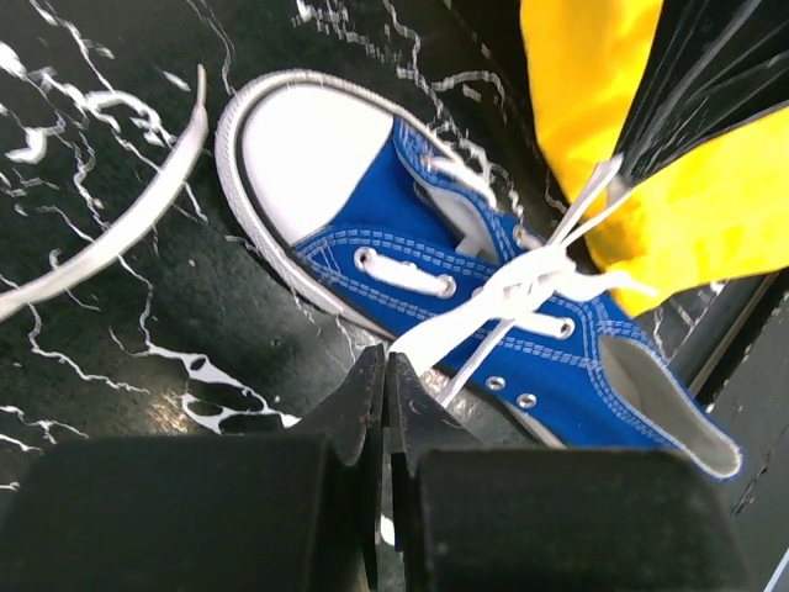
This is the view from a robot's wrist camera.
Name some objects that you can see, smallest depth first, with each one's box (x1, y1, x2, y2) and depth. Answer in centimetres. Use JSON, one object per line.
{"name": "blue canvas shoe", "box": [216, 70, 741, 480], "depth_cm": 18.5}
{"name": "yellow cloth", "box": [520, 0, 789, 316], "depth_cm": 25.9}

